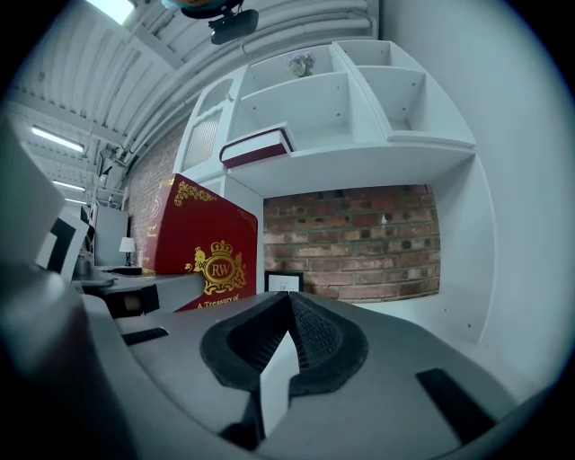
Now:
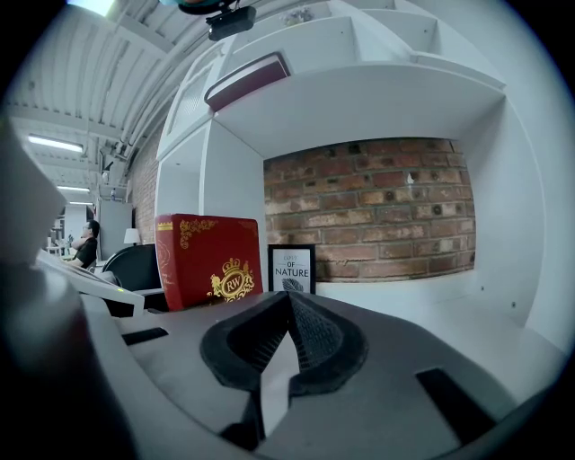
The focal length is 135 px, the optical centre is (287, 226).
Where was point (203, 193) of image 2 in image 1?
hidden
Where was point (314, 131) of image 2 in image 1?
[306, 184]
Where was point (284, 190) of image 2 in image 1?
[279, 224]
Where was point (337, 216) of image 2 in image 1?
[322, 249]
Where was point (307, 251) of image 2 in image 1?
[297, 277]
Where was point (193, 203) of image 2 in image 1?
hidden
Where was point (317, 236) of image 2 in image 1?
[305, 264]
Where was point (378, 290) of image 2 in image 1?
hidden
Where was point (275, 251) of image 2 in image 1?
[270, 276]
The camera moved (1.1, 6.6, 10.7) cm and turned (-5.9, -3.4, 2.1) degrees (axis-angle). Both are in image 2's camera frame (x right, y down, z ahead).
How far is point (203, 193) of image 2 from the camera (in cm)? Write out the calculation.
Same point in image 1: hidden, so can't triangulate
Depth ≈ 22.9 cm
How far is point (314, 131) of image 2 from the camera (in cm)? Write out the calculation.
Same point in image 1: (306, 184)
Lens distortion: too large to triangulate
Depth ≈ 31.9 cm
